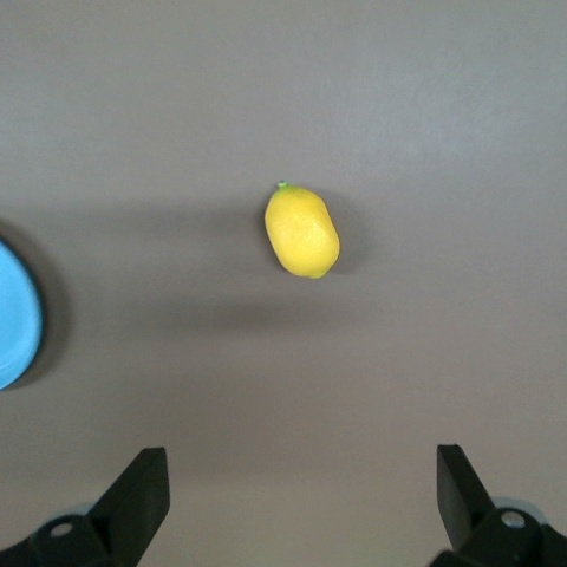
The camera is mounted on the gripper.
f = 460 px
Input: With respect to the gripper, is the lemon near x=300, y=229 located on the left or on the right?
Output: Going by the photo, left.
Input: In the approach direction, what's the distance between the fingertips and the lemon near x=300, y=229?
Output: 10.0 inches forward.
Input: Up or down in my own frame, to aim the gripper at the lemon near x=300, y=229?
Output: It's up in the gripper's frame.
